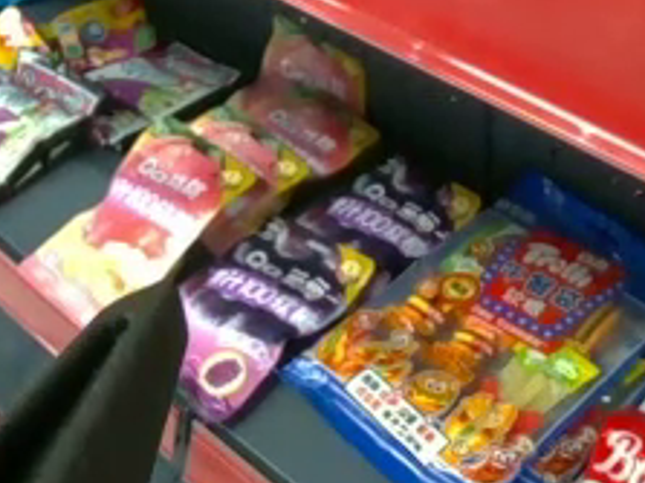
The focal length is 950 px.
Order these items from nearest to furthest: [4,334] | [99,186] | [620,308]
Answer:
[620,308] < [99,186] < [4,334]

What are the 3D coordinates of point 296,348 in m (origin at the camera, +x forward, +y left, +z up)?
(0.646, 0.014, -0.073)

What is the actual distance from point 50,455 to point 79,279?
0.64 metres

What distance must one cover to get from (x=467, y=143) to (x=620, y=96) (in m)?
0.57

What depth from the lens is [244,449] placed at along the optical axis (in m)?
0.61

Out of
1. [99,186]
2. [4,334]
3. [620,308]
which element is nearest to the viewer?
[620,308]

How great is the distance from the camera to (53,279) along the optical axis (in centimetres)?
73.6

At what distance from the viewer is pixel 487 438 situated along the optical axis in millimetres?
539

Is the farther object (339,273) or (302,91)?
(302,91)

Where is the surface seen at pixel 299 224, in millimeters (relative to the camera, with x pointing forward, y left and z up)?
(722, 13, 11)

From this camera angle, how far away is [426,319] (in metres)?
0.61

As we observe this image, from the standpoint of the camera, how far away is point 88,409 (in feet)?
0.34

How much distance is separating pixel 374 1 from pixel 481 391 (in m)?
0.40

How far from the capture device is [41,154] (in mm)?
828

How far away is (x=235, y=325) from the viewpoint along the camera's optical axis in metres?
0.66

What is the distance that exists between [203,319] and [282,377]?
0.07 meters

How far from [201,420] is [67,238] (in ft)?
0.66

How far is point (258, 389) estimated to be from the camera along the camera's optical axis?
0.63 meters

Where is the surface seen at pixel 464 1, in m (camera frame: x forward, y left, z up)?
(0.188, -0.028, 0.046)

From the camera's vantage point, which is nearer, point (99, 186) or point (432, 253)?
point (432, 253)

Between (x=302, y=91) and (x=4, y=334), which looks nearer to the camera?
(x=302, y=91)

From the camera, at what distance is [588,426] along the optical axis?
550 millimetres

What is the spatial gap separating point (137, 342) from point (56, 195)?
721 millimetres
